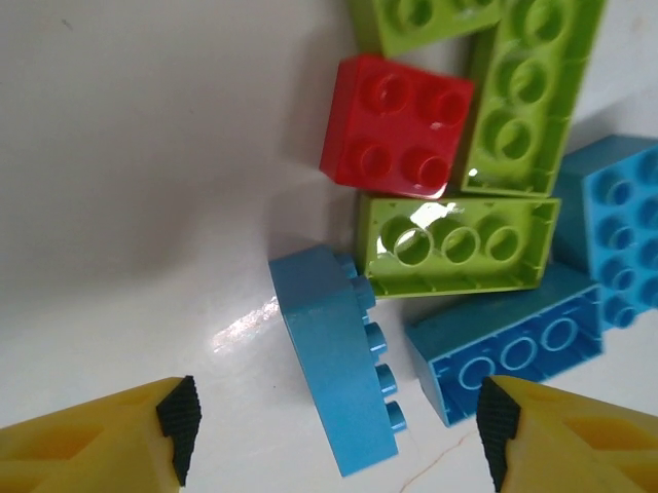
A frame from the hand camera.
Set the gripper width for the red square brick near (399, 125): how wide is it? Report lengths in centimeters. 3.5 centimeters
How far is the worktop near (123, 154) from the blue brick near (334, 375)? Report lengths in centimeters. 8.1 centimeters
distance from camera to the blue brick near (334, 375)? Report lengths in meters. 0.109 meters
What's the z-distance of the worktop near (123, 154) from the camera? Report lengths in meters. 0.106 meters
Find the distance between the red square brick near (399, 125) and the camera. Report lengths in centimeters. 10.2 centimeters
